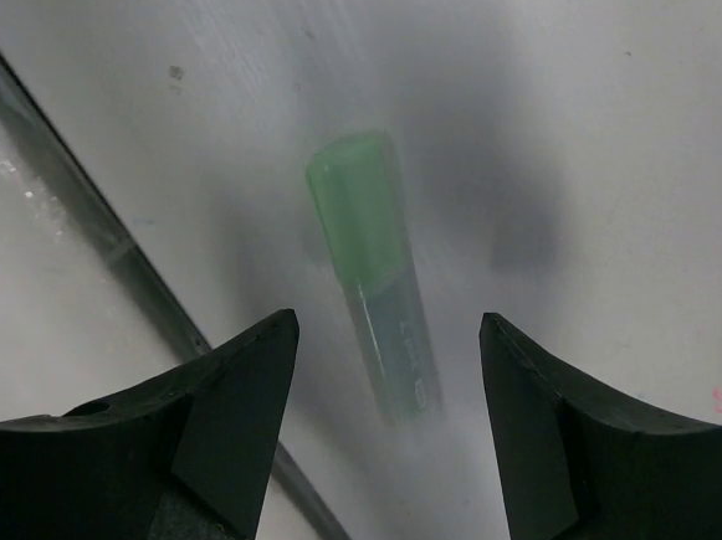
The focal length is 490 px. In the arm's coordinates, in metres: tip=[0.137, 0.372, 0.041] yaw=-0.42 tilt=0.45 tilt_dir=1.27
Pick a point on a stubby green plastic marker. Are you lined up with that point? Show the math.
Stubby green plastic marker: pixel (368, 265)
Where the gripper would land: (392, 289)
Offset right in the image: about -0.008 m
Offset up in the image: about 0.010 m
Image right, in the arm's axes = (cos(yaw), sin(yaw)) = (cos(-0.42), sin(-0.42)) = (0.913, -0.408)
Image up, in the arm's axes = (-sin(yaw), cos(yaw)) = (0.408, 0.913)
Move = offset right * image right + offset up * image up = -0.008 * (0.913, -0.408) + 0.010 * (0.408, 0.913) = (-0.003, 0.012) m
New position = tip + move = (0.137, 0.372) + (-0.003, 0.012) = (0.134, 0.384) m
Length of the move = sqrt((-0.003)^2 + 0.012^2) = 0.012 m
Lined up (within 0.02 m)? 0.012 < 0.02, so yes
